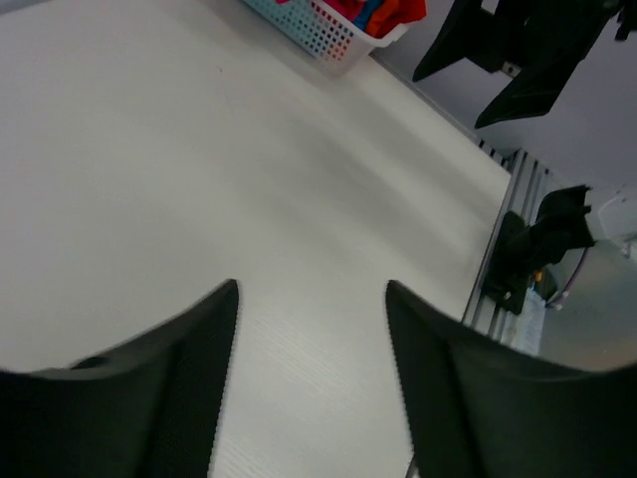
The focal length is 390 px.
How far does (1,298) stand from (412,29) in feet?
2.595

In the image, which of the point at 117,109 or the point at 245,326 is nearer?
the point at 245,326

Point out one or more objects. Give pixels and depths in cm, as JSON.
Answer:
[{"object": "basket", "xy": [329, 35], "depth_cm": 61.5}]

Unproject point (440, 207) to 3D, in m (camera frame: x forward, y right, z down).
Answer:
(0.638, 0.197, -0.055)

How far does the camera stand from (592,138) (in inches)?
29.96

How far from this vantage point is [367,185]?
0.589m

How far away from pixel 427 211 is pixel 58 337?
19.93 inches

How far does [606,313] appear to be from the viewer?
2.277 feet

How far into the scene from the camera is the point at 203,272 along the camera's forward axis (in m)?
0.425

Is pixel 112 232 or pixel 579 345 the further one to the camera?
pixel 579 345

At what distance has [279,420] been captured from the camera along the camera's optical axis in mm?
388

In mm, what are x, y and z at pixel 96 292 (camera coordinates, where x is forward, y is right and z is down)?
(372, -214, 49)

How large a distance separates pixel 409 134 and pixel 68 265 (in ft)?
1.824

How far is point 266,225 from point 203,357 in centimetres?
36.3

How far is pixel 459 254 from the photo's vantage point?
1.989 ft

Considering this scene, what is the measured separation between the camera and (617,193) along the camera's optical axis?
489 millimetres

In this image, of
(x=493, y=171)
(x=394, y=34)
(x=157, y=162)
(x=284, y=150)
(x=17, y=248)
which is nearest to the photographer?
(x=17, y=248)

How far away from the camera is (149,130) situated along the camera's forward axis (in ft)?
1.565
